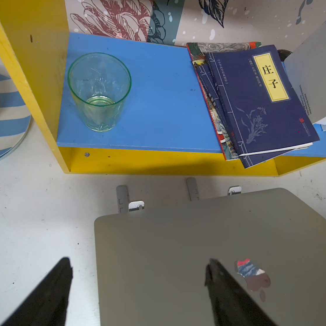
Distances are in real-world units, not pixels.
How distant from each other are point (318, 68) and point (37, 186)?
1.836ft

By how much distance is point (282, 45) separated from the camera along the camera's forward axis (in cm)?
71.5

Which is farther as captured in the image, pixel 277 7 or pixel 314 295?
pixel 277 7

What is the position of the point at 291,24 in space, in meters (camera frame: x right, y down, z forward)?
(0.397, -0.406, 0.651)

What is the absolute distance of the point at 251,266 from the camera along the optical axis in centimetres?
23.0

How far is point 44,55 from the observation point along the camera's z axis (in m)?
0.19

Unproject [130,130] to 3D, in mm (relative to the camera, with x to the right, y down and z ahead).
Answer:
(-52, -47, 299)

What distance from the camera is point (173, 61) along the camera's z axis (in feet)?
1.21

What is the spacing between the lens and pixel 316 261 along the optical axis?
0.25 meters

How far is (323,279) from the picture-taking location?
0.757 ft

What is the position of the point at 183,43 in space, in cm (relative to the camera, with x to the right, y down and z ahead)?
(6.3, -36.1, 63.4)

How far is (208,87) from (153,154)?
0.572ft

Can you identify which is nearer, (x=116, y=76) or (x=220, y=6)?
(x=116, y=76)

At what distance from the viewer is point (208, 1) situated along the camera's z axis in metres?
0.55

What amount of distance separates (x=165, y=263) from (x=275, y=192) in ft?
0.72

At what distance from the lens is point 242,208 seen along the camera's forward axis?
297mm

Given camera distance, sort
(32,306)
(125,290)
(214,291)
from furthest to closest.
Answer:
(125,290) > (214,291) > (32,306)

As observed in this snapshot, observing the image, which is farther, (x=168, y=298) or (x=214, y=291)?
(x=168, y=298)

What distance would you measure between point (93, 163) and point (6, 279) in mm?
232

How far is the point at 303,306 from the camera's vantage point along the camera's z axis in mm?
205

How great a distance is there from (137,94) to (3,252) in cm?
34.3

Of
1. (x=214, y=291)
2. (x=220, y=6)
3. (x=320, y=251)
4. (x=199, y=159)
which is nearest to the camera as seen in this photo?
(x=214, y=291)

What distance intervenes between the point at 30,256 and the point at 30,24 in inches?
13.34
